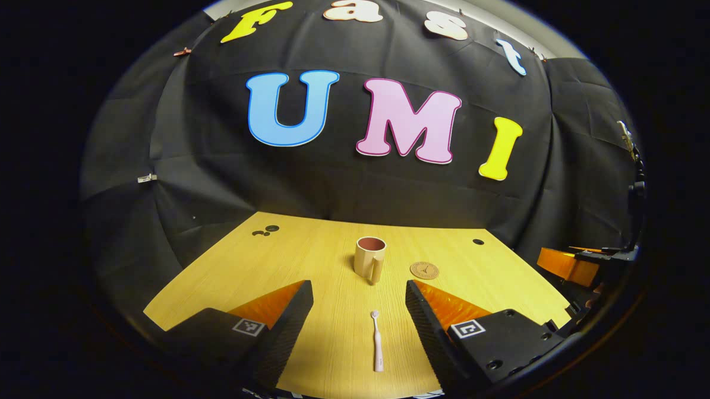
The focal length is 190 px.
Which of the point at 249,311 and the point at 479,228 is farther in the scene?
the point at 479,228

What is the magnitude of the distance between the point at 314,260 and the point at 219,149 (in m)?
0.59

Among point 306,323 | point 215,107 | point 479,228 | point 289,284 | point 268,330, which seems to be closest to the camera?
point 268,330

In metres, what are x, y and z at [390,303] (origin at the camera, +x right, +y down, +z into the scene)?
(0.075, 0.260, 0.355)

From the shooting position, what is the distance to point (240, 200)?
686mm

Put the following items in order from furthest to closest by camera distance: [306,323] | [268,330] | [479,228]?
[479,228]
[306,323]
[268,330]

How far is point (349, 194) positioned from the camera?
0.69 meters

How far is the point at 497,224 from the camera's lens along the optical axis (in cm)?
73.5

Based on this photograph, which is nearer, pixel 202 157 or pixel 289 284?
pixel 289 284

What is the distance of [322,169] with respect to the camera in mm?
646

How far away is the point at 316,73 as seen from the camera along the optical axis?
0.48 metres

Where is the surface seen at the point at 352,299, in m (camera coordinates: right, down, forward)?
(-0.007, 0.249, 0.364)

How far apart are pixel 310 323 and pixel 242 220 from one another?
60.8 centimetres

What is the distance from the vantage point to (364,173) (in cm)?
65.0

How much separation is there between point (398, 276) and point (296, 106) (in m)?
0.66

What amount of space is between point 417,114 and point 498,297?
673 millimetres

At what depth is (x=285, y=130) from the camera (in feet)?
1.86

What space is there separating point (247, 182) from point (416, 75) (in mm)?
761

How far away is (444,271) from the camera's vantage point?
18.45 inches

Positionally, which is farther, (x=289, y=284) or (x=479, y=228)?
(x=479, y=228)

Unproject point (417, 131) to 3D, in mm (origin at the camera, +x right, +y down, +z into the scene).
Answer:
(210, -260, 578)

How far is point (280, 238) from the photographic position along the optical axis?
1.905 ft

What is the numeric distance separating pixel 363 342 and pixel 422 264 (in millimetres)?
322
